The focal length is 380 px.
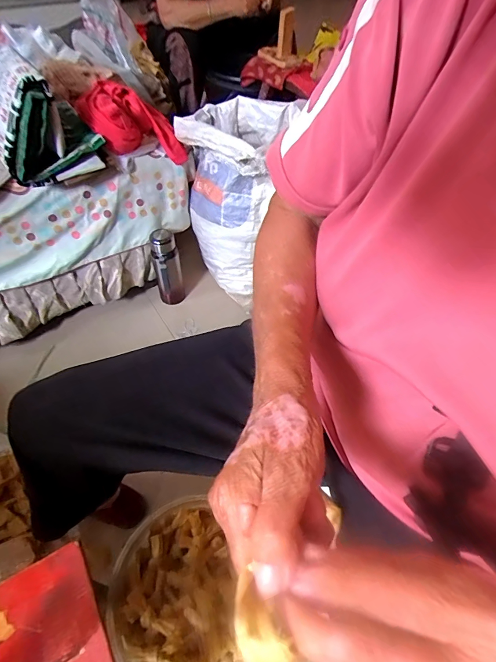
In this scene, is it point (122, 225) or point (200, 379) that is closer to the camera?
point (200, 379)

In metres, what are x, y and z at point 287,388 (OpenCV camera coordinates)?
(0.024, 0.036, 0.234)

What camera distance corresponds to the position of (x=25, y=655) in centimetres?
29.0

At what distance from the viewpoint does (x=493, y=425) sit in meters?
0.224

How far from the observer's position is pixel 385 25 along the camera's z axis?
21.1 cm

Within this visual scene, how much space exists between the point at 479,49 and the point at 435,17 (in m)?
0.029

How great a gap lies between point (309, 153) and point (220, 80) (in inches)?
47.53

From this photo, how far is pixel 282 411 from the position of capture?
0.709 feet

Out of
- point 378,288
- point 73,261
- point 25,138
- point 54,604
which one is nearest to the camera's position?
point 378,288

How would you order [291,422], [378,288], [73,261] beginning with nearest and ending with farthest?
[291,422] < [378,288] < [73,261]

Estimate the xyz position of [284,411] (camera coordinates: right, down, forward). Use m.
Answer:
(0.021, 0.047, 0.216)

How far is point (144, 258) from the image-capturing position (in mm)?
1030

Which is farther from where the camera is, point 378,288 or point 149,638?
point 149,638

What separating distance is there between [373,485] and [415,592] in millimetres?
187

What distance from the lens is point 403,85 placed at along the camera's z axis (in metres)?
0.215

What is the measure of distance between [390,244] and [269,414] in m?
0.134

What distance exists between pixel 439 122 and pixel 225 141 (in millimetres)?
671

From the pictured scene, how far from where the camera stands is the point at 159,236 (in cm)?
97.0

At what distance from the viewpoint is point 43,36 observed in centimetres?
109.4

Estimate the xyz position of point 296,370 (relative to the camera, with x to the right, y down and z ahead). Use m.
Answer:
(0.032, 0.026, 0.246)

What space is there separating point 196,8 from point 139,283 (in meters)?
0.933

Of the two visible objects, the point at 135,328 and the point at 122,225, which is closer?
the point at 122,225

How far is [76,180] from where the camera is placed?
79.7 cm
